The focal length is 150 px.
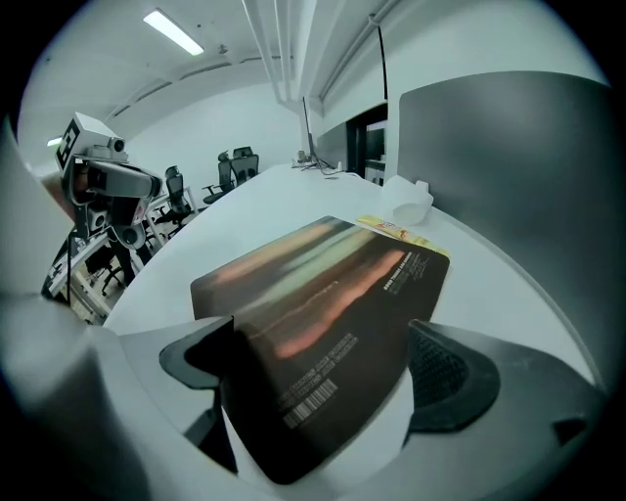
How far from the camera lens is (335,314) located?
0.111 m

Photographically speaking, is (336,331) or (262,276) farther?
(262,276)

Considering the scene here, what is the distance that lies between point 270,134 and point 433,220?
345.3cm

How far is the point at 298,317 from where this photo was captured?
11.2 cm

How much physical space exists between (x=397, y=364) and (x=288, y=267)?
13.4 cm

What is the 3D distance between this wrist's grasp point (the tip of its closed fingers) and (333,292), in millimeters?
36

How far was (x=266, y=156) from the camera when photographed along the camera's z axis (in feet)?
8.963

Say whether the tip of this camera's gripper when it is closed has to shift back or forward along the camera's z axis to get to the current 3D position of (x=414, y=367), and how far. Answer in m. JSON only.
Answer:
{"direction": "back", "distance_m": 0.048}

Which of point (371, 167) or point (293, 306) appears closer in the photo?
point (293, 306)

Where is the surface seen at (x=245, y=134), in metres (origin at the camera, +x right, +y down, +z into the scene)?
(-1.405, -2.369, 2.446)

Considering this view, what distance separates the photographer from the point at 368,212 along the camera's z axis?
10.63 inches

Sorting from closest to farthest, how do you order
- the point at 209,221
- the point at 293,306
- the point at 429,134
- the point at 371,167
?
the point at 293,306
the point at 429,134
the point at 209,221
the point at 371,167

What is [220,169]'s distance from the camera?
7.351 feet

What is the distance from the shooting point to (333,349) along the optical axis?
0.291 ft

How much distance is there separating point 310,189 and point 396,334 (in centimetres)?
45.9

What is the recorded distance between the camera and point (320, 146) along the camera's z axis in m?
1.082

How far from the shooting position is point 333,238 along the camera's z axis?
20.3cm

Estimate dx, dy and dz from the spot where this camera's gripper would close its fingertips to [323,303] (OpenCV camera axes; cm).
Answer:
(1.5, -0.6, 1.4)

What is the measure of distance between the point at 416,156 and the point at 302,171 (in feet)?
2.621

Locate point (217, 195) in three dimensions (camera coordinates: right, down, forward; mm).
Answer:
(-1745, -972, 2315)

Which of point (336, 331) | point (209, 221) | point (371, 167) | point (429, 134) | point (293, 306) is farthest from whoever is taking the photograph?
point (371, 167)

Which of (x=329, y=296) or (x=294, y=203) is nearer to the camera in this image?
(x=329, y=296)

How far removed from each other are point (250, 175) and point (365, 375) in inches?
119.08

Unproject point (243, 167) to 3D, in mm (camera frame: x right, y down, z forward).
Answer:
(-1247, -1428, 2264)

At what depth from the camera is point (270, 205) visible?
0.362m

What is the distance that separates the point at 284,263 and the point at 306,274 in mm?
33

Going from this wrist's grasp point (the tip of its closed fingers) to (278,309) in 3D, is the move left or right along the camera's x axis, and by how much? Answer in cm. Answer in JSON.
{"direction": "left", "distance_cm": 2.3}
